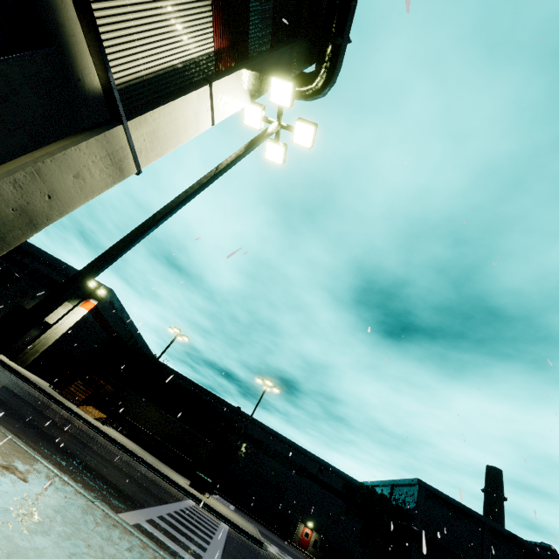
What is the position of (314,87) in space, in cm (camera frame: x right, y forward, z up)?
(132, 1072, 735)

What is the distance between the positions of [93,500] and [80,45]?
26.5ft

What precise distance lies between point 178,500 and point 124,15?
18.7 metres

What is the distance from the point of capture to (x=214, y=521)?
15.7m

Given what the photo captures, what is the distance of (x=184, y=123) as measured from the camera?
240 inches

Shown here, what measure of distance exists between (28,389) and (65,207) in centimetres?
2026

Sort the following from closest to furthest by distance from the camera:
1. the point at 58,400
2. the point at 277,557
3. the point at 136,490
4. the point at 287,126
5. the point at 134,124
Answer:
1. the point at 134,124
2. the point at 287,126
3. the point at 136,490
4. the point at 277,557
5. the point at 58,400

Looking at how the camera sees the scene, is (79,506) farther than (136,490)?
No

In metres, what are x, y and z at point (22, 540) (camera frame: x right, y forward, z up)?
(-2.95, 3.21, -2.99)

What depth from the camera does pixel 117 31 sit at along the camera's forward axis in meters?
4.30

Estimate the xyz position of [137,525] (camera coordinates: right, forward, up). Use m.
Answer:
(-3.63, 7.15, -6.29)

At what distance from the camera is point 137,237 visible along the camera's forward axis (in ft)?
17.1

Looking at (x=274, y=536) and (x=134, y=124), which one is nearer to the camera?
(x=134, y=124)

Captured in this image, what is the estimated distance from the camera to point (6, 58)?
3.35 m

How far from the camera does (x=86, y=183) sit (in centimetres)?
470

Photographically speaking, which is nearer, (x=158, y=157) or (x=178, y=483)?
(x=158, y=157)

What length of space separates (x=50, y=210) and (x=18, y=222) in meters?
0.44

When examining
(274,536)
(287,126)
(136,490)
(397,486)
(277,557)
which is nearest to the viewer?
(287,126)

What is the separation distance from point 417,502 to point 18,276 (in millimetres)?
62738

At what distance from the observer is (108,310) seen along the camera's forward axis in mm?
34594

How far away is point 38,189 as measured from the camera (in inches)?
161

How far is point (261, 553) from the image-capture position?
15.4m

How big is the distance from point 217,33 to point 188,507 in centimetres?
1946
